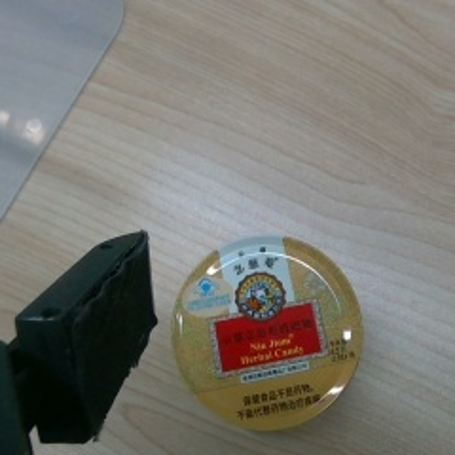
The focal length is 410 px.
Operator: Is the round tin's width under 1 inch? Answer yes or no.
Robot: No
